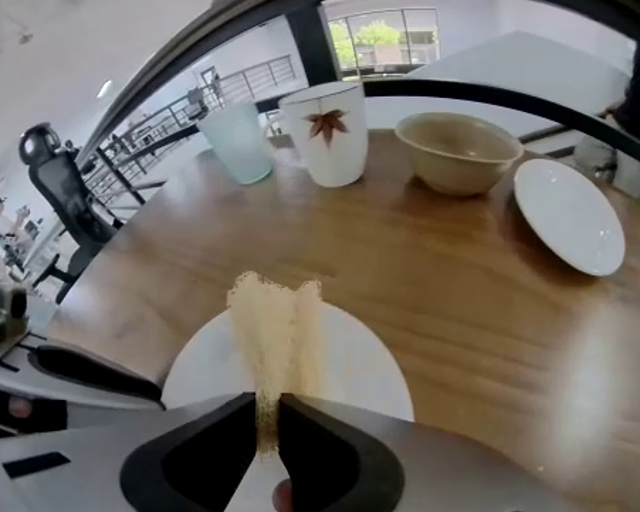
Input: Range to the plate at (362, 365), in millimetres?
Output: 107mm
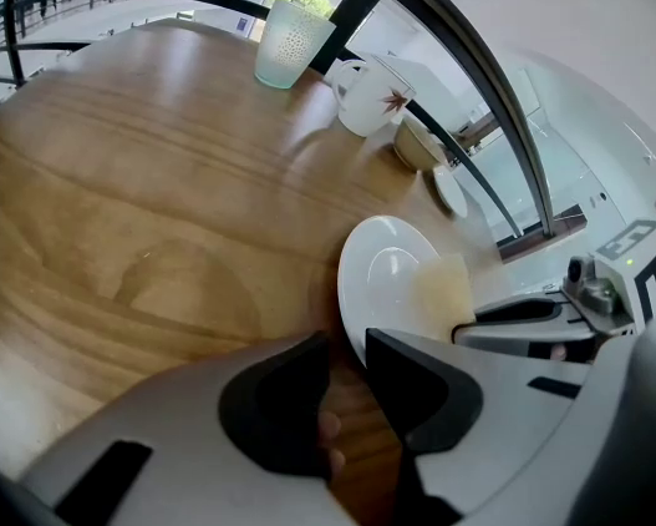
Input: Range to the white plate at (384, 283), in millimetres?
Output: 151mm
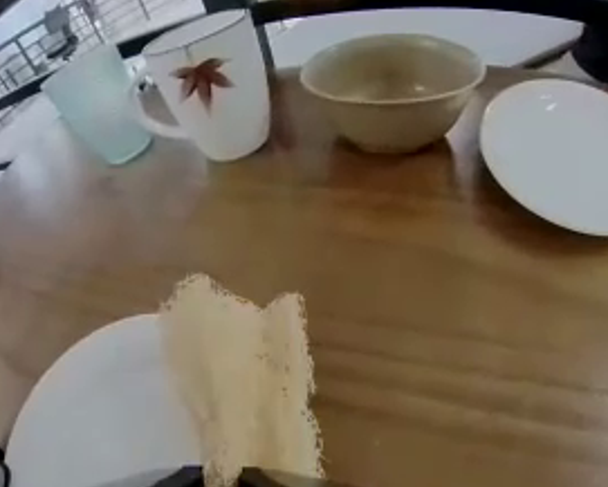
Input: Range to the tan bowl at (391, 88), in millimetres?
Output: 256mm
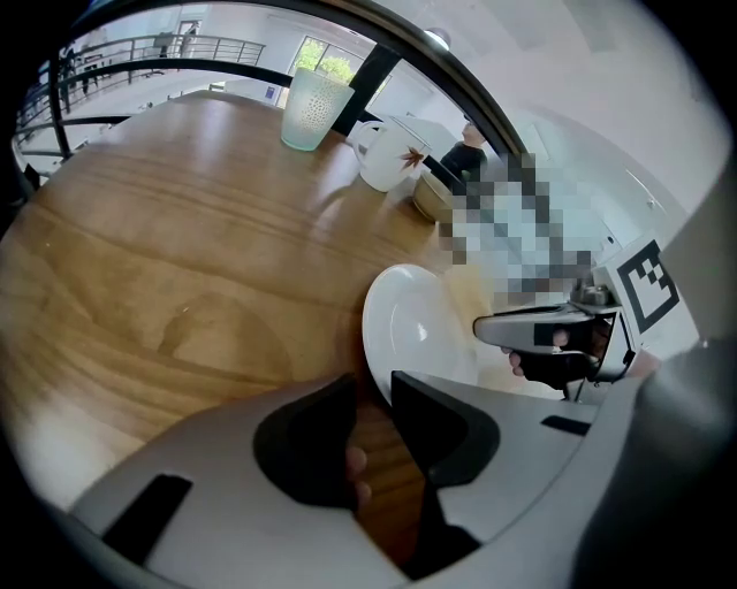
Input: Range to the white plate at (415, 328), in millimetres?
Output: 157mm
